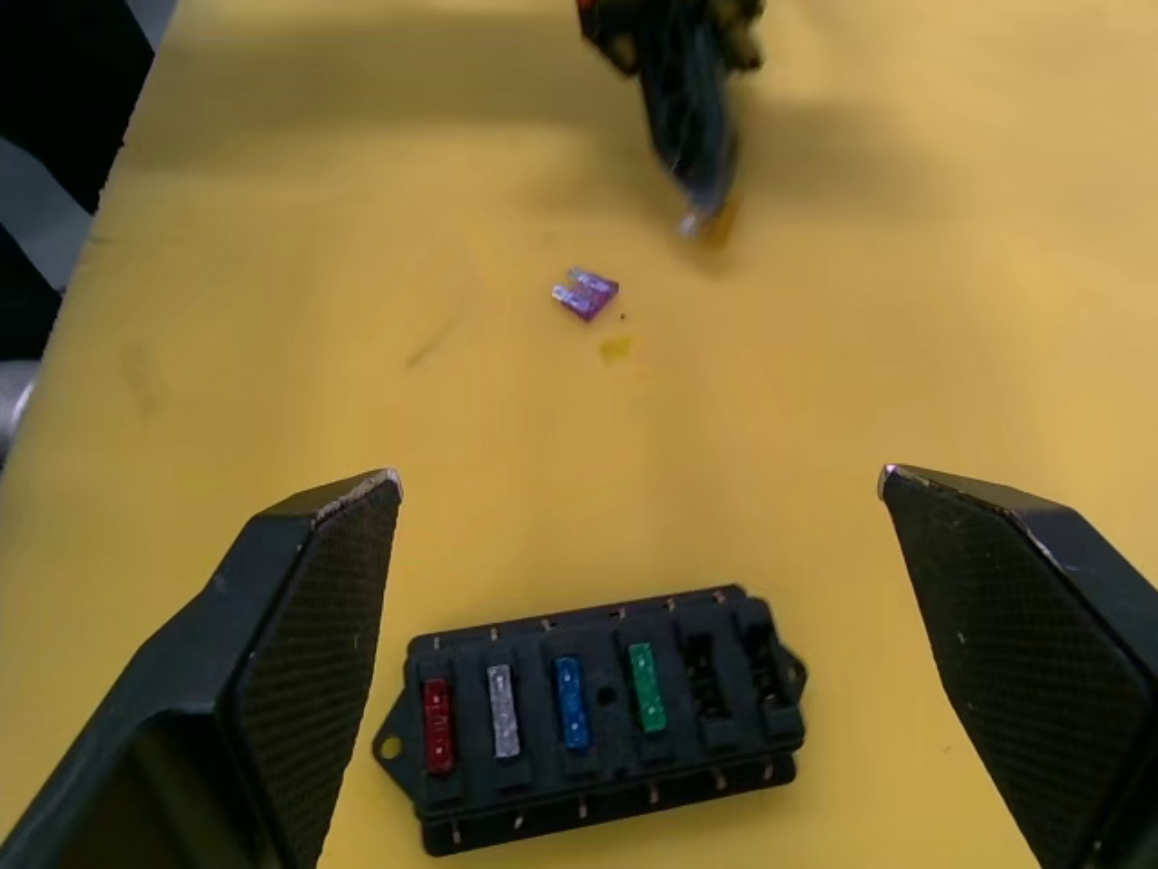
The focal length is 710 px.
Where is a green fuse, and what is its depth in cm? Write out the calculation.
Location: (654, 719)
Edges: (639, 643), (656, 732)
Apparent size = sqrt((656 - 639)^2 + (732 - 643)^2) = 91 px
True size ≈ 1.9 cm
Distance = focal length * true size / apparent size = 710 * 1.9 / 91 = 14.8 cm
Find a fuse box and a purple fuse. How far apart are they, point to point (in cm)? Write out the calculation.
Fuse box: pixel (556, 723), depth ≈ 15.7 cm
Purple fuse: pixel (588, 290), depth ≈ 24.5 cm
Difference in the image plane ≈ 11.5 cm
Depth difference = 24.5 - 15.7 = 8.8 cm
Distance = sqrt(difference in the image plane^2 + depth difference^2) = sqrt(11.5^2 + 8.8^2) = 14.5 cm
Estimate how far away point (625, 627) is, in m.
0.17
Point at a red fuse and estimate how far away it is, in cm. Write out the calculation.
Location: (436, 688)
Edges: (435, 679), (441, 773)
Apparent size = sqrt((441 - 435)^2 + (773 - 679)^2) = 94 px
True size ≈ 1.9 cm
Distance = focal length * true size / apparent size = 710 * 1.9 / 94 = 14.4 cm
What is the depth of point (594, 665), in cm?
16.6
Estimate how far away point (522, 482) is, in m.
0.21
